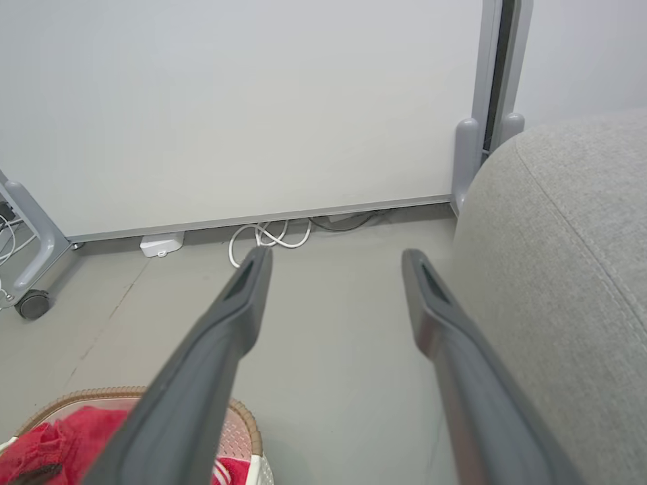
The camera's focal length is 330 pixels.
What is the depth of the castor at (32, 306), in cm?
65.1
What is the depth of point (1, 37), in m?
0.505
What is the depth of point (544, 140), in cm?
30.7
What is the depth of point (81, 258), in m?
0.848
